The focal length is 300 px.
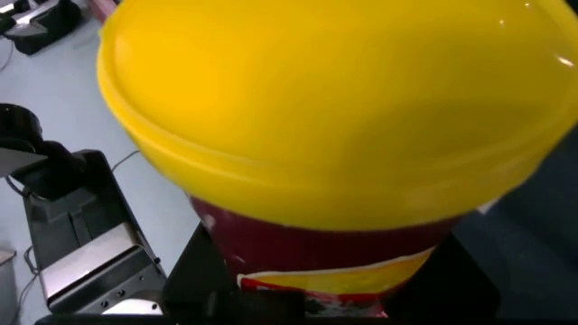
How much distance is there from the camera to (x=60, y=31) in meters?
2.420

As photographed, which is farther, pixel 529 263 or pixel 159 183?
pixel 159 183

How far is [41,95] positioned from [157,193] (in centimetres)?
135.5

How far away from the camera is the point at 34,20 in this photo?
7.500 feet

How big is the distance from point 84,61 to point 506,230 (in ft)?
8.839

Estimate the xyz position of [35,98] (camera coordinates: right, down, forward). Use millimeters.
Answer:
(-1750, -456, 2072)

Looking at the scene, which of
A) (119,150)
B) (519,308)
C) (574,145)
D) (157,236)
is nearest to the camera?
(519,308)

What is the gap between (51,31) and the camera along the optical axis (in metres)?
2.380

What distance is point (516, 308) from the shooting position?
0.736 feet

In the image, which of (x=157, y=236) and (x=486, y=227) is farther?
(x=157, y=236)

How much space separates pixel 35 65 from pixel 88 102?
81.0cm

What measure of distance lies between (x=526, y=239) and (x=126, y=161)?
5.901 ft

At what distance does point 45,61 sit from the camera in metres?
2.289

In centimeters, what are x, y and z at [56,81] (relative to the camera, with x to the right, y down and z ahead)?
(-165.1, -59.3, 212.9)

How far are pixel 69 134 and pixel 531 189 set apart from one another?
2.210m

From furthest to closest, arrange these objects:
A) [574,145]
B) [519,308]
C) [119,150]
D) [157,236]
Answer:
[119,150]
[157,236]
[574,145]
[519,308]

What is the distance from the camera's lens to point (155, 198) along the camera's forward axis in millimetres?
1513

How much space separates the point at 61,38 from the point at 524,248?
319.7 centimetres

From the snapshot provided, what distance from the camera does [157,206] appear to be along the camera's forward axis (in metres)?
1.486

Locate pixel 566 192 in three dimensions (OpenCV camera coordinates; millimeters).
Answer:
(255, 26, 268)

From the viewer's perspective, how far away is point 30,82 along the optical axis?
218.4 centimetres

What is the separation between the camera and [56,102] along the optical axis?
6.575 ft

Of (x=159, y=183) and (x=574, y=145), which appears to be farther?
(x=159, y=183)
